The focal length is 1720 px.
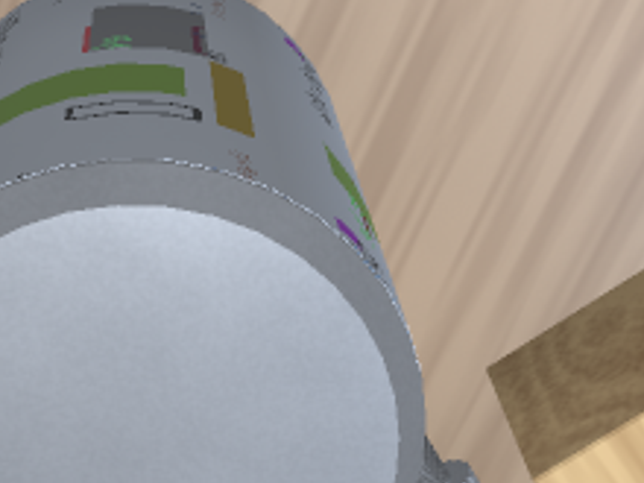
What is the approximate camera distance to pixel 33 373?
0.207 metres

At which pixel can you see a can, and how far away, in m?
(133, 343), 0.207 m

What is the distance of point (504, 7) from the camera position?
1.017 ft

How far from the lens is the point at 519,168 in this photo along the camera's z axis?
1.055 ft

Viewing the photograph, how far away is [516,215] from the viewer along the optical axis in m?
0.325
